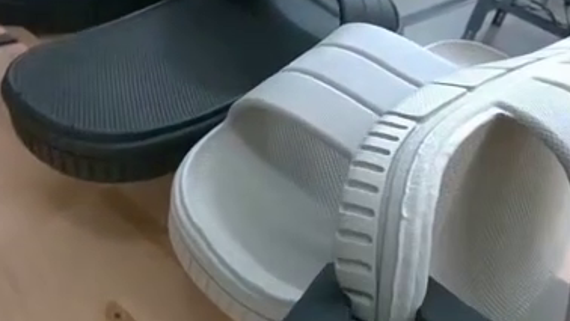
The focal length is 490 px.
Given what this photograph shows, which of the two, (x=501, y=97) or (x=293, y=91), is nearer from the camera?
(x=501, y=97)

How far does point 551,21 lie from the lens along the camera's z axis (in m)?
2.754

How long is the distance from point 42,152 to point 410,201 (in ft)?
0.533

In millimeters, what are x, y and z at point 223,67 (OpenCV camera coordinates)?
(-28, -44, 244)

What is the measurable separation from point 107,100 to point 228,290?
0.100 metres

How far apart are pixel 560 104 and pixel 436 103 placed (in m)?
0.033

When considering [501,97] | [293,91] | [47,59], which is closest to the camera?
[501,97]

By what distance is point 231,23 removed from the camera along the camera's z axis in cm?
28.1

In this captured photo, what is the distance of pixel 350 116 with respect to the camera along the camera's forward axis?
0.617ft

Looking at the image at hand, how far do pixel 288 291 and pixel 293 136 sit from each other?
66mm

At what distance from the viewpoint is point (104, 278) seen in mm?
222

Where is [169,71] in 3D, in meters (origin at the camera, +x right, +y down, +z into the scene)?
(-0.051, -0.040, 0.233)

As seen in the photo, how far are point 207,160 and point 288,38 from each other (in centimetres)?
11.3

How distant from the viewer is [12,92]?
19.8 cm

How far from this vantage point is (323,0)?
325 millimetres

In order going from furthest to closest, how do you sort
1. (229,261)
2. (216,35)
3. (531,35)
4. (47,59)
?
(531,35)
(216,35)
(47,59)
(229,261)

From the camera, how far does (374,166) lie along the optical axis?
9.1cm

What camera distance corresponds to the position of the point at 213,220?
0.574 ft

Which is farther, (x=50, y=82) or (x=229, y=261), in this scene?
(x=50, y=82)

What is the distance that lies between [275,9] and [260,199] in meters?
0.154

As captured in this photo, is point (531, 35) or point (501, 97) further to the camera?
point (531, 35)

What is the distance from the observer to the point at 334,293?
8.7 centimetres

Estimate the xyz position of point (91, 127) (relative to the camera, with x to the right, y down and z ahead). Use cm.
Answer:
(-7.2, -1.2, 19.3)
